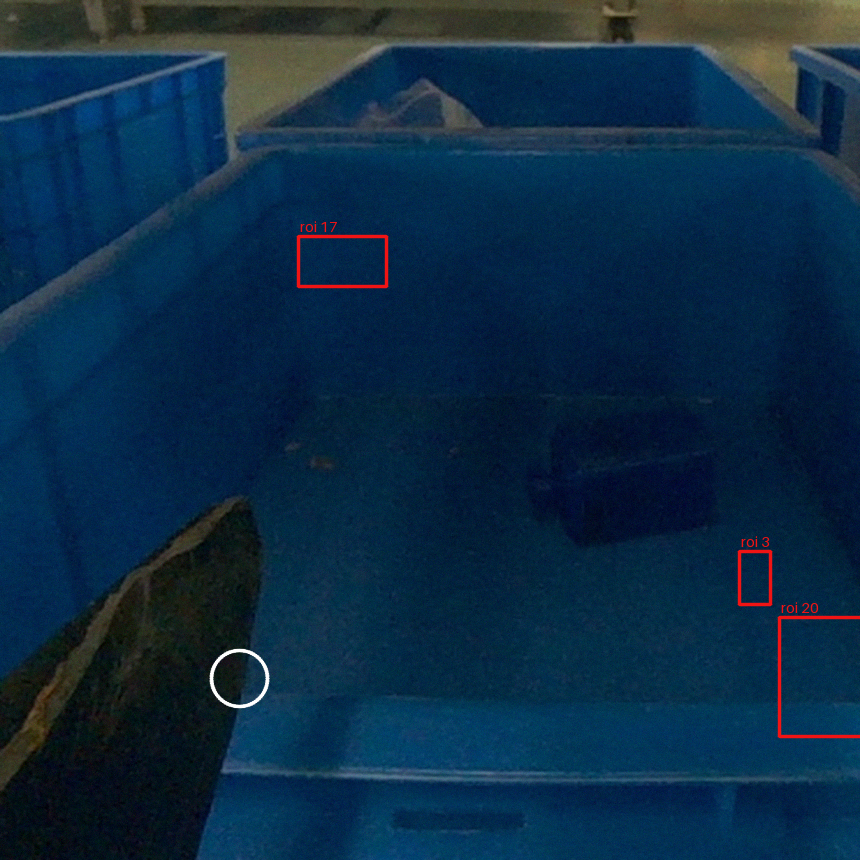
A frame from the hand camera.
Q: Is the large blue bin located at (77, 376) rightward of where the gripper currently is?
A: no
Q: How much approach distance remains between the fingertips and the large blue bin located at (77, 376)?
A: 7.2 inches
